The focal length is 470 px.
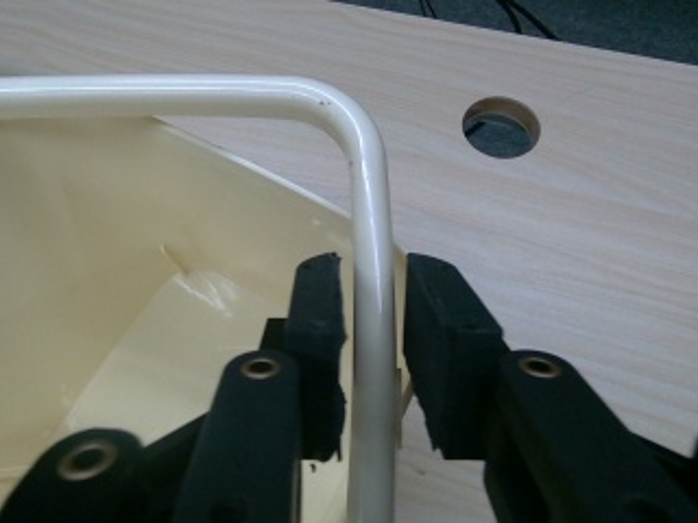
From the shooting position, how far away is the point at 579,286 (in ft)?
0.885

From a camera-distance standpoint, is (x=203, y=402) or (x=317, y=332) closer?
(x=317, y=332)

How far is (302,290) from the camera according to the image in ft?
0.291

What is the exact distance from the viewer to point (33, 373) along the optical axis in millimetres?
218

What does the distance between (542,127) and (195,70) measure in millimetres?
246

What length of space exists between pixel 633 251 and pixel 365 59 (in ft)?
0.708

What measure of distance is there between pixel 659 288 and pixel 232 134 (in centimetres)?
27.6

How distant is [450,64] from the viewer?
1.104ft

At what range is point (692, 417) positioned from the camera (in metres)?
0.242

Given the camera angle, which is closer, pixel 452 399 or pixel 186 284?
pixel 452 399

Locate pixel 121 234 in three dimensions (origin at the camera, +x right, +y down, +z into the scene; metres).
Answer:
(-0.110, -0.013, 0.223)

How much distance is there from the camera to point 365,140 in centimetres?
11.4

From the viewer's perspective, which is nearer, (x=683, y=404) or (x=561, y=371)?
(x=561, y=371)

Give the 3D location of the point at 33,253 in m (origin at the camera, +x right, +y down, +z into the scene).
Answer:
(-0.136, -0.003, 0.198)

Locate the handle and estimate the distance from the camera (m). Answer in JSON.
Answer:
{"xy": [371, 197], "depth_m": 0.107}

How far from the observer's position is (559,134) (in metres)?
0.310

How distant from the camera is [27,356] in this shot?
0.212 meters

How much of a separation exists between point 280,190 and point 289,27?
0.242 m
